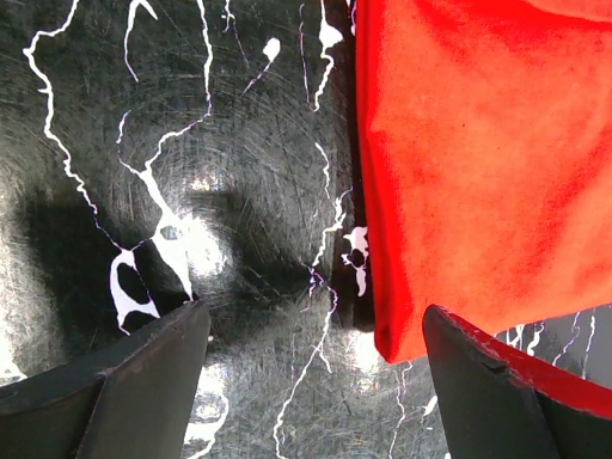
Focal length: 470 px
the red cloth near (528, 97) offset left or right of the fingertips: right 8.3 centimetres
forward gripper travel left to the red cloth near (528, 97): 8.3 centimetres
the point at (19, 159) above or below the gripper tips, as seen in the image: above
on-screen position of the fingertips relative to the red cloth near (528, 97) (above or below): below
